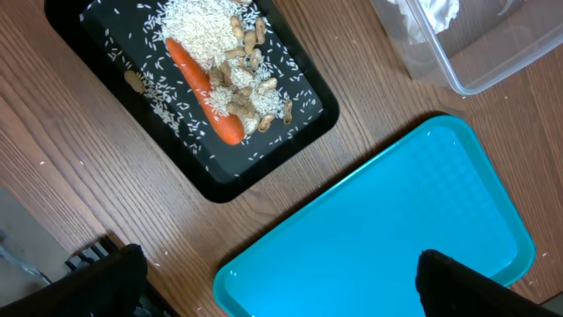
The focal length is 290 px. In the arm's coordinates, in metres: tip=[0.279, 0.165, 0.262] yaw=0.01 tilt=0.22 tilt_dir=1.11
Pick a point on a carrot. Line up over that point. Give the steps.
Carrot: at (227, 126)
Where the gripper would land: (259, 131)
Offset right in the image ~ -0.037 m
Offset up in the image ~ 0.009 m
Image right, in the arm's axes = (cos(yaw), sin(yaw)) = (cos(0.01), sin(0.01)) = (1.000, 0.010)
Image up, in the arm's axes = (-sin(yaw), cos(yaw)) = (-0.010, 1.000)
Move = offset right * image right + offset up * image up = -0.037 * (1.000, 0.010) + 0.009 * (-0.010, 1.000) = (-0.037, 0.009) m
Target = tip + move = (0.279, 0.165) + (-0.037, 0.009) = (0.242, 0.174) m
Distance to move = sqrt((-0.037)**2 + 0.009**2) = 0.038 m
Lined up before the move (within 0.02 m)? 0.038 >= 0.02, so no
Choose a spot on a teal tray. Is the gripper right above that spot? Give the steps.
Teal tray: at (423, 201)
Where the gripper would land: (259, 131)
Offset right in the image ~ 0.228 m
Offset up in the image ~ -0.099 m
Image right, in the arm's axes = (cos(yaw), sin(yaw)) = (cos(0.01), sin(0.01)) = (1.000, 0.010)
Image up, in the arm's axes = (-sin(yaw), cos(yaw)) = (-0.010, 1.000)
Move = offset right * image right + offset up * image up = 0.228 * (1.000, 0.010) + (-0.099) * (-0.010, 1.000) = (0.229, -0.097) m
Target = tip + move = (0.279, 0.165) + (0.229, -0.097) = (0.508, 0.068) m
Distance to move = sqrt(0.229**2 + (-0.097)**2) = 0.249 m
Lined up (within 0.02 m)? 0.249 >= 0.02, so no
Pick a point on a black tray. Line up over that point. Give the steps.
Black tray: at (214, 174)
Where the gripper would land: (259, 131)
Offset right in the image ~ -0.059 m
Offset up in the image ~ -0.056 m
Image right, in the arm's axes = (cos(yaw), sin(yaw)) = (cos(0.01), sin(0.01)) = (1.000, 0.010)
Image up, in the arm's axes = (-sin(yaw), cos(yaw)) = (-0.010, 1.000)
Move = offset right * image right + offset up * image up = -0.059 * (1.000, 0.010) + (-0.056) * (-0.010, 1.000) = (-0.058, -0.057) m
Target = tip + move = (0.279, 0.165) + (-0.058, -0.057) = (0.221, 0.108) m
Distance to move = sqrt((-0.058)**2 + (-0.057)**2) = 0.081 m
Lined up before the move (within 0.02 m)? 0.081 >= 0.02, so no
